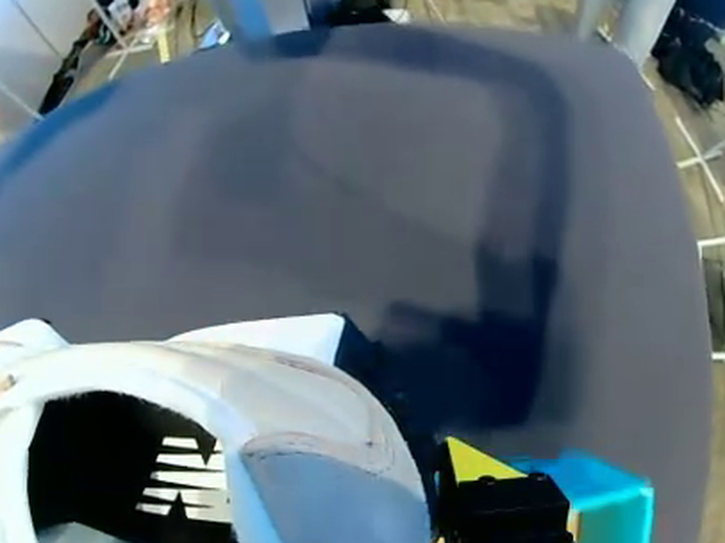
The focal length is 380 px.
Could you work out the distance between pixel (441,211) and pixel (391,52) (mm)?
278 millimeters.
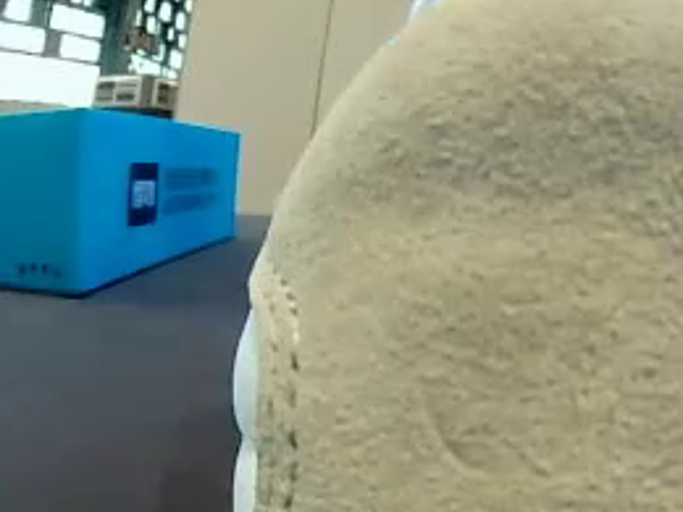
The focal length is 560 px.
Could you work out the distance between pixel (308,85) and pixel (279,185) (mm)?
475 millimeters.
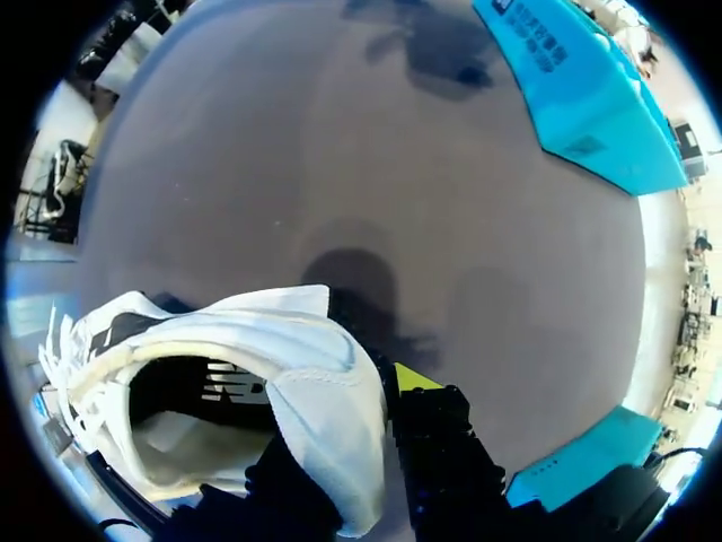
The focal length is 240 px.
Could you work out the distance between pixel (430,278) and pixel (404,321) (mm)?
37 millimeters.
